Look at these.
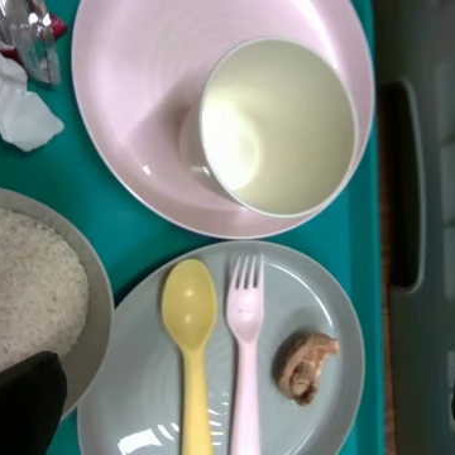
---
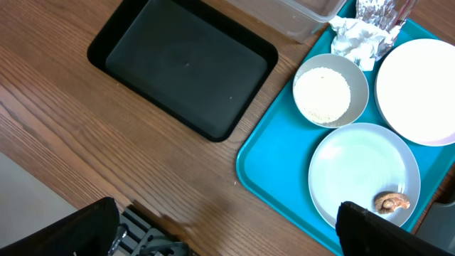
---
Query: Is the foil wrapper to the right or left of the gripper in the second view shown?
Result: right
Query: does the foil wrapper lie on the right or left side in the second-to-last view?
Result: left
